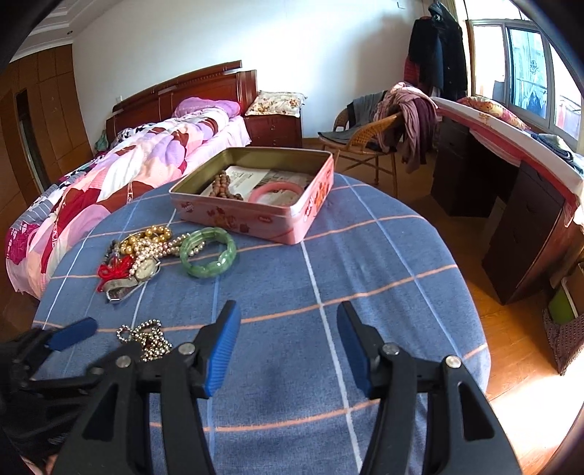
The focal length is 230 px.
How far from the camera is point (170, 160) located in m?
0.806

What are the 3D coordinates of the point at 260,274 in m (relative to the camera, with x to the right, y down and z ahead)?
(-0.024, 0.024, 0.216)

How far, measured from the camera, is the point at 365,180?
5.120 feet

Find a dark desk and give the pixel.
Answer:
(511, 190)

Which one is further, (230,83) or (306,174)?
(230,83)

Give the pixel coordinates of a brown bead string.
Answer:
[225,186]

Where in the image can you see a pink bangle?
[276, 192]

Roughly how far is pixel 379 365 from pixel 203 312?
0.160 m

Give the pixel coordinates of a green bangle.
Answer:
(208, 252)

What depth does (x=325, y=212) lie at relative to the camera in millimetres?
275

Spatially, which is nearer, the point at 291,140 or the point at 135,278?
the point at 135,278

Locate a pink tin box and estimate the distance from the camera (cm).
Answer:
(256, 216), 23.3 cm

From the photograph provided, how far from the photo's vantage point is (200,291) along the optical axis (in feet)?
0.674

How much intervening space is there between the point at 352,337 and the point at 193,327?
0.469 feet

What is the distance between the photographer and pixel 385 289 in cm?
17.9

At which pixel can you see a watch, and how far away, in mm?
(146, 269), 222 mm

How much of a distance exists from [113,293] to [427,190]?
1.880 m

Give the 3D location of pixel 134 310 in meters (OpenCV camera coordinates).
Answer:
(-0.158, 0.064, 0.190)

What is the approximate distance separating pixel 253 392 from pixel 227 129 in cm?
177.7

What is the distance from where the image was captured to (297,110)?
174.5 centimetres

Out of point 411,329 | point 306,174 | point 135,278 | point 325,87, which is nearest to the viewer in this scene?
point 411,329

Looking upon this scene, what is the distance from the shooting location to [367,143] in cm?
103.9

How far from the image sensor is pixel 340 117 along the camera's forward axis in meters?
1.283
